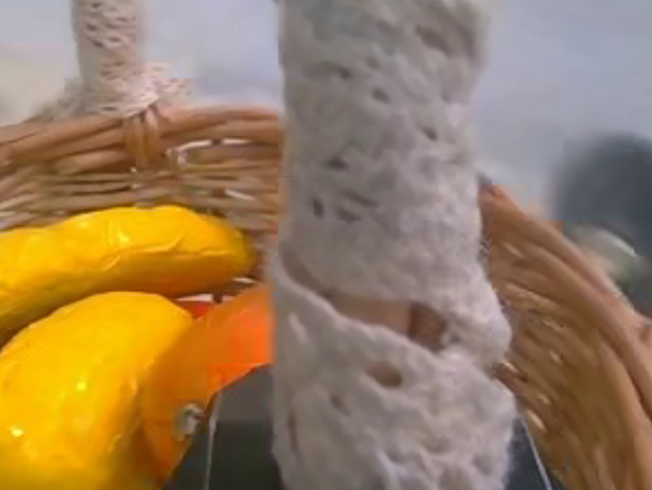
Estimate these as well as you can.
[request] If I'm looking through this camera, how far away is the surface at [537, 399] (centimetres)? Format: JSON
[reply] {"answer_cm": 22.9}
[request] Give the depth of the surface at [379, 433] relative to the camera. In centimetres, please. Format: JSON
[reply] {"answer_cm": 5.6}
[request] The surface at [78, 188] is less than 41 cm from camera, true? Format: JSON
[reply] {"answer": true}
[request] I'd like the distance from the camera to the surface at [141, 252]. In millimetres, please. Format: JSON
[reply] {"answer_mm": 227}
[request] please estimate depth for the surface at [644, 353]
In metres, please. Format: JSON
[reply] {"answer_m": 0.199}
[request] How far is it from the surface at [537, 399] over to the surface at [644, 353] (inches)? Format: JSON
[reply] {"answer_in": 1.5}
